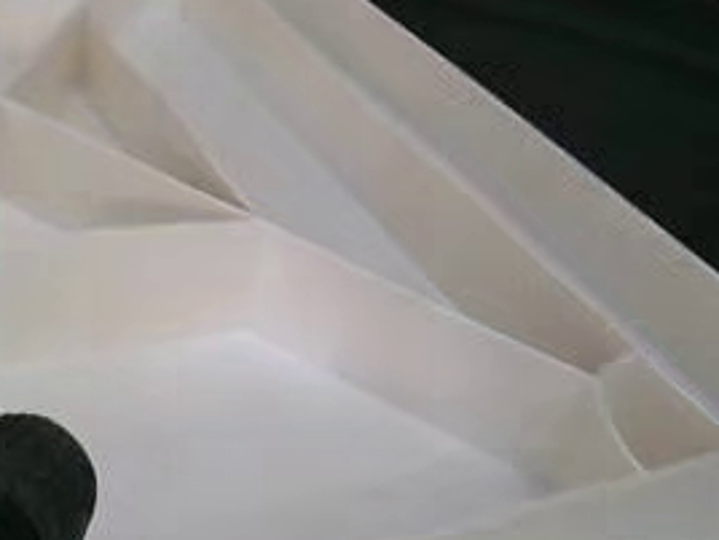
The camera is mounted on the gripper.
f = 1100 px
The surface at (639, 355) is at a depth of 27.0 cm.
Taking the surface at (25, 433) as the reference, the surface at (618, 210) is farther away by 21.8 cm.
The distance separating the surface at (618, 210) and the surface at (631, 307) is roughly 2.9 cm.
